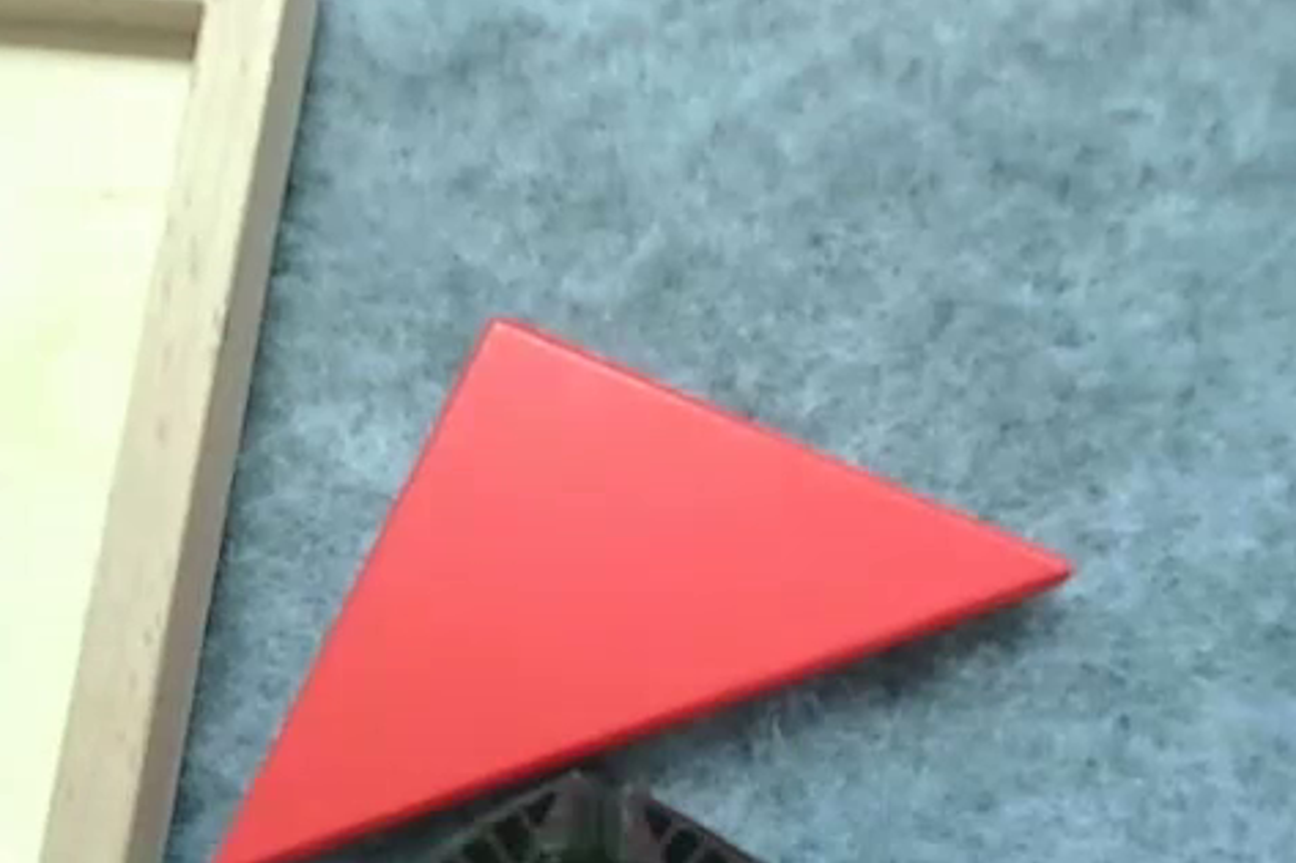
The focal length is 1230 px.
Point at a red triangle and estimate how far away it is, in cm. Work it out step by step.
Position in the image: (595, 582)
Endpoints: (496, 321), (646, 736)
Size in pixels = sqrt((646 - 496)**2 + (736 - 321)**2) = 441 px
Physical size ~ 4.7 cm
Depth = focal length * physical size / size in pixels = 1230 * 4.7 / 441 = 13.1 cm
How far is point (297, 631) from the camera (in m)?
0.141
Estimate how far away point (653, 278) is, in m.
0.141
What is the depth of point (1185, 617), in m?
0.133
